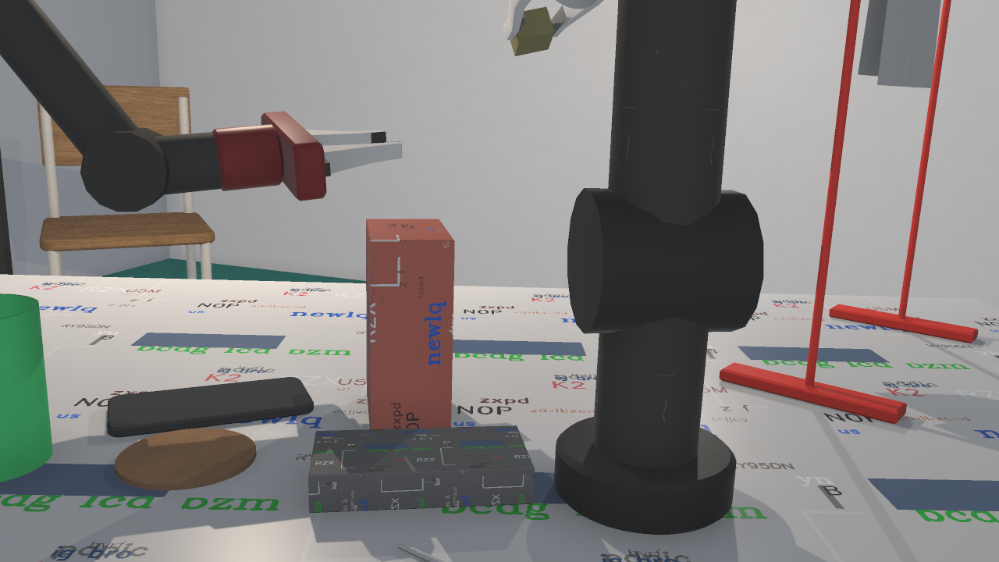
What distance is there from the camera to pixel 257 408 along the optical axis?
0.688 meters

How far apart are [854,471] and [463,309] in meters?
0.523

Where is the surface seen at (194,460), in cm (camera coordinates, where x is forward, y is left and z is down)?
(60.3, 21.6, 12.7)

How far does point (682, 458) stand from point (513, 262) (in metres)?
3.061

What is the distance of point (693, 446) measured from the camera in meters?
0.554

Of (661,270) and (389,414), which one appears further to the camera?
(389,414)

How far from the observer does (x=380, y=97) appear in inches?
143.63

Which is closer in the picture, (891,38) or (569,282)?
(569,282)

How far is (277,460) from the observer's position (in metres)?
0.615

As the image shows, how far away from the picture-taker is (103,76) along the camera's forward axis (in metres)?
3.677

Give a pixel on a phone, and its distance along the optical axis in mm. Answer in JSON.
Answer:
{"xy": [206, 406], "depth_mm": 690}

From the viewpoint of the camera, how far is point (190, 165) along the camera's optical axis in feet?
2.419

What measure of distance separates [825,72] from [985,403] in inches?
100.17

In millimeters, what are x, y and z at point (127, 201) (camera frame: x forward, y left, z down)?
(713, 312, -66)

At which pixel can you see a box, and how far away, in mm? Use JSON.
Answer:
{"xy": [419, 469], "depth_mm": 549}

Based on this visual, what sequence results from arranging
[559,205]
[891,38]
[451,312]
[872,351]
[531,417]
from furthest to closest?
[559,205] → [872,351] → [891,38] → [531,417] → [451,312]

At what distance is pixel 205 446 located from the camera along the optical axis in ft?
2.049

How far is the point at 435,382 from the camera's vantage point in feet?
2.147

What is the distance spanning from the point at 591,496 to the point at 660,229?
0.571 feet
